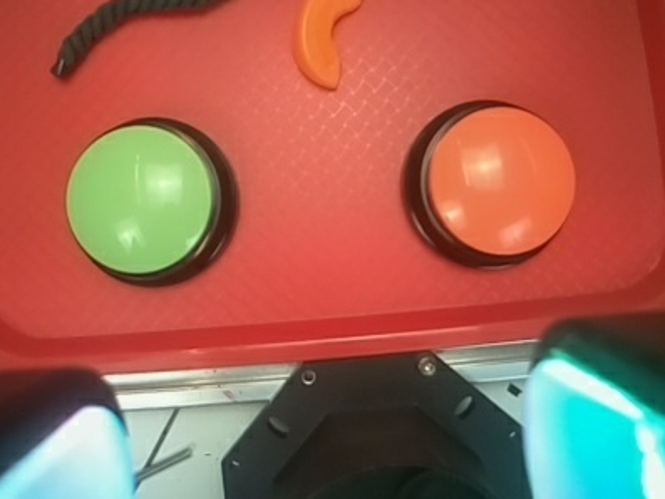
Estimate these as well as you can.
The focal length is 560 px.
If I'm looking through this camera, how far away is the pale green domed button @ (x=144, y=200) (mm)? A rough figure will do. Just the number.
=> 245
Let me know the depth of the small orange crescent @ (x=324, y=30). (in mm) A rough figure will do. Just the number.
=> 272
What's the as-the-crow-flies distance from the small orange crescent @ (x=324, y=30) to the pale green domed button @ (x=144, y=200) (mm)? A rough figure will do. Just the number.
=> 122
